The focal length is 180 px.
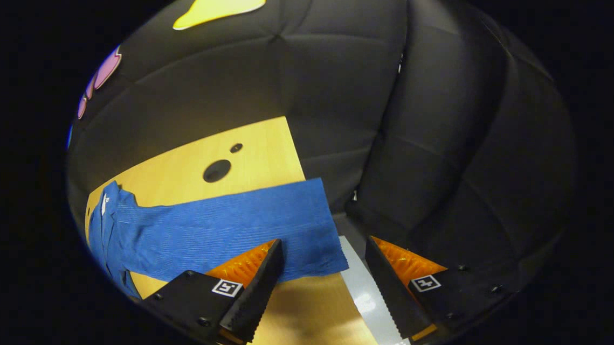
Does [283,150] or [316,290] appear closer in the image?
[316,290]

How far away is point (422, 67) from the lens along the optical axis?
264 millimetres

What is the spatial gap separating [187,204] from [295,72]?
31.9cm

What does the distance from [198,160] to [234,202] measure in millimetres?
172

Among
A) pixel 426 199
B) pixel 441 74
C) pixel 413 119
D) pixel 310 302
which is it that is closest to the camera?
pixel 310 302

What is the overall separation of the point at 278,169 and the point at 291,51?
250 millimetres

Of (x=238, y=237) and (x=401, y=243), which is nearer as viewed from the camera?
(x=238, y=237)

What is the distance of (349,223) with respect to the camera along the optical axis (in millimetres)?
750

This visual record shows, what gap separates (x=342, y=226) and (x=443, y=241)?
18.24 inches

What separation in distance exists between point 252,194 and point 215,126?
256mm

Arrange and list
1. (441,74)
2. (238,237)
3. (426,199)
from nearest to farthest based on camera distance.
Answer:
(238,237), (441,74), (426,199)

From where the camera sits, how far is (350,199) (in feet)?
2.33

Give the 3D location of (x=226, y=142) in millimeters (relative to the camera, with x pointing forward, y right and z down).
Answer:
(321, -164, -69)

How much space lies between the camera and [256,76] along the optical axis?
0.904ft

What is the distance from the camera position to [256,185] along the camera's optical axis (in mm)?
229

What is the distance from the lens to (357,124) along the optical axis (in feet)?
1.40

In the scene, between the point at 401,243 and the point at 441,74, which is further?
the point at 401,243

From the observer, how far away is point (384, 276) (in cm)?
8.8

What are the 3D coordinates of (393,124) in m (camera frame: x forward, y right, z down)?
(0.401, 0.226, -0.147)

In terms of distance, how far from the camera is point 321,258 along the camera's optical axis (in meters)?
0.14

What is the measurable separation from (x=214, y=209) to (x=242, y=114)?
0.813 ft

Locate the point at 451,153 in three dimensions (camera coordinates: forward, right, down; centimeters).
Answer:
(30.0, 33.7, -5.1)

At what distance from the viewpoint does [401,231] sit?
0.51 metres
